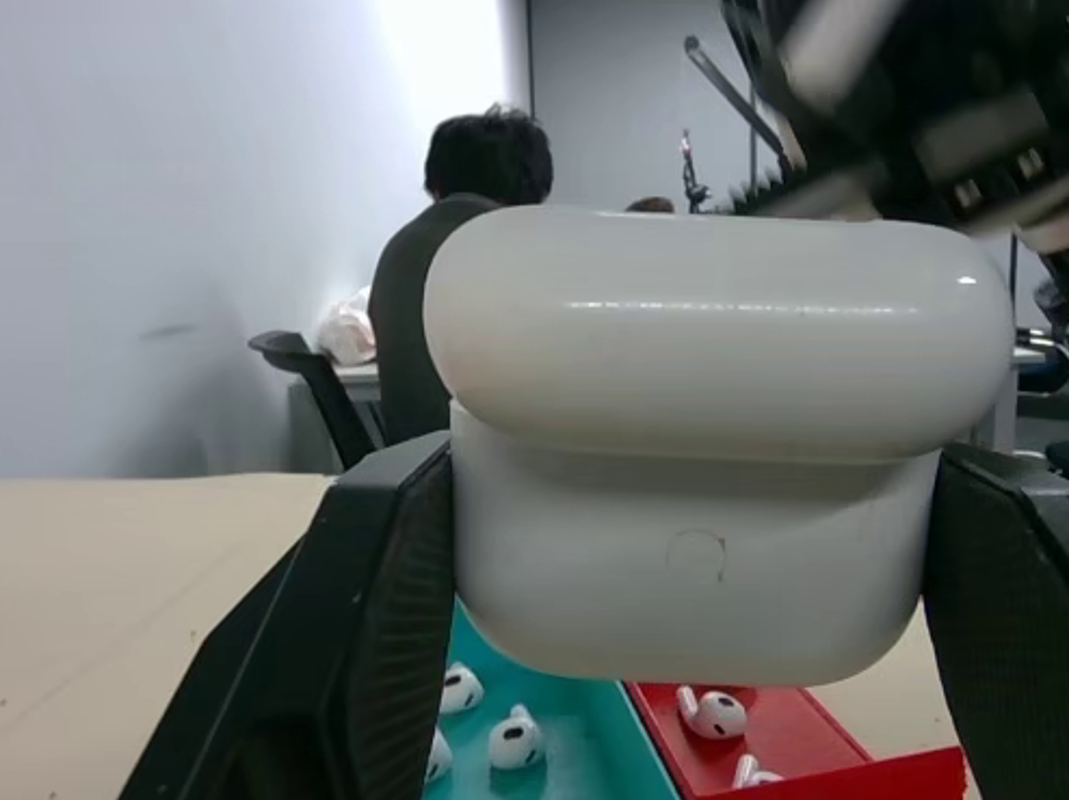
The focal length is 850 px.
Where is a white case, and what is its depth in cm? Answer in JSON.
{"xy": [710, 472], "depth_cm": 8.4}
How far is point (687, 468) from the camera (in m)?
0.084
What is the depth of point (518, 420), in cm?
7.9
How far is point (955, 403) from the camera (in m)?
0.075
